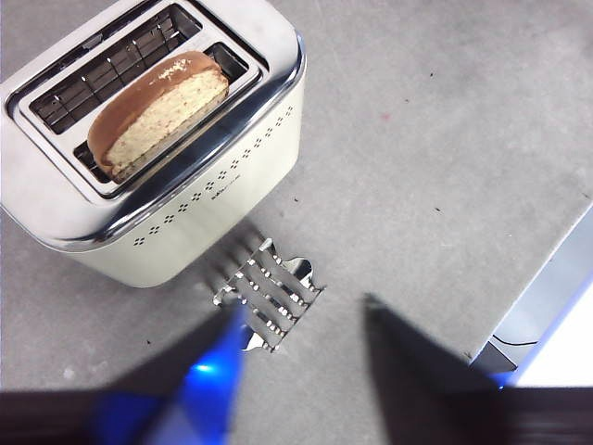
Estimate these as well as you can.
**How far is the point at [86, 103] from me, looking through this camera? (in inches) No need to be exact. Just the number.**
14

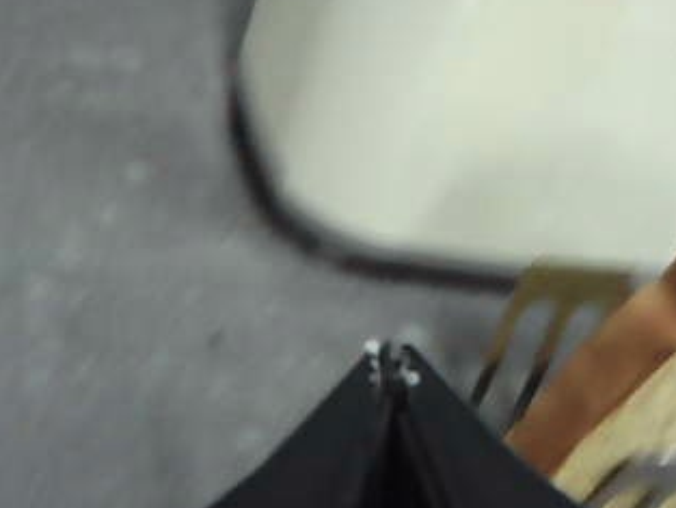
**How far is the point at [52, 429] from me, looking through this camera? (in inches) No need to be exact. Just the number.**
11

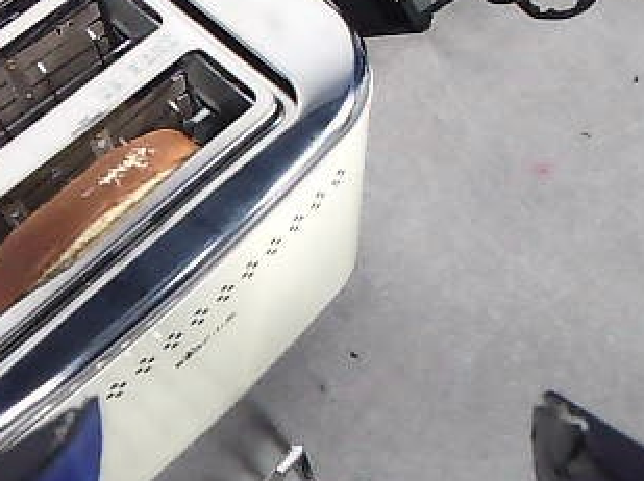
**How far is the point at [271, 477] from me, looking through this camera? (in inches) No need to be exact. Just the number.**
19

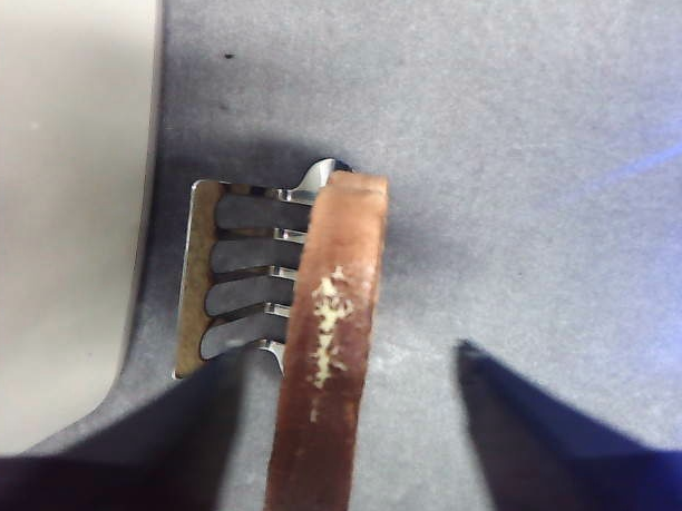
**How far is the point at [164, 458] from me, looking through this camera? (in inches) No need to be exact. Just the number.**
3

